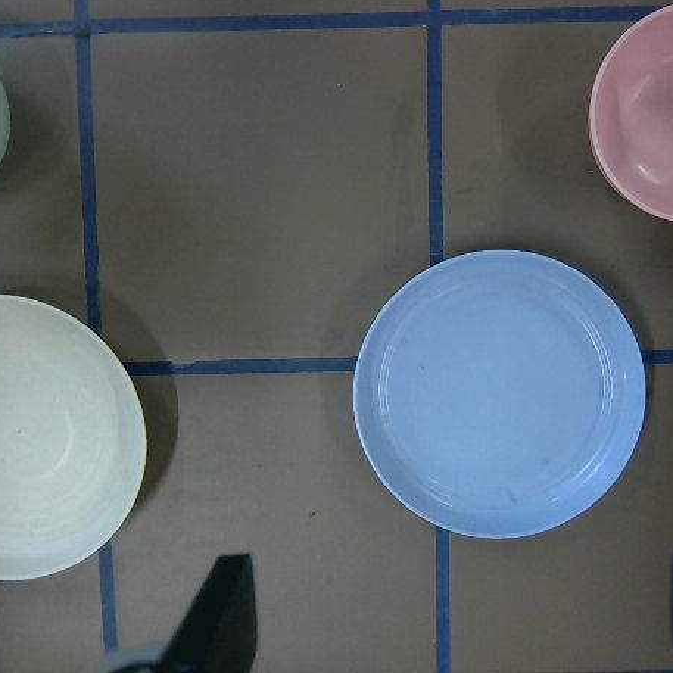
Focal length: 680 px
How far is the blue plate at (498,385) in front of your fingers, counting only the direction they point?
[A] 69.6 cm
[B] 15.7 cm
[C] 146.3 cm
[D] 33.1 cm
[D] 33.1 cm

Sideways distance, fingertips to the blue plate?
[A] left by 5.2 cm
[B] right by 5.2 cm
[B] right by 5.2 cm

